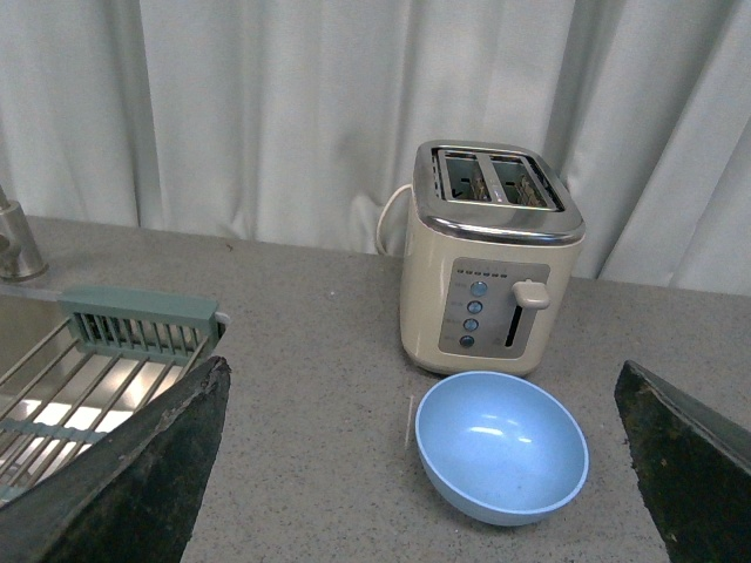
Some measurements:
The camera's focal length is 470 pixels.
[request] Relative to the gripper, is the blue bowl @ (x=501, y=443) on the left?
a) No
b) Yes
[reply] a
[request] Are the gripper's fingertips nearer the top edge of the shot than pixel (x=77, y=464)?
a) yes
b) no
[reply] a
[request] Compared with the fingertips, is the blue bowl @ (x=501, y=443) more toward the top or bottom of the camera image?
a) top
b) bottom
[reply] b
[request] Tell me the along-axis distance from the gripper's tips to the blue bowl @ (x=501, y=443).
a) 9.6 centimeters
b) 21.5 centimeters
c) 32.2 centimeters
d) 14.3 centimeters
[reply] b
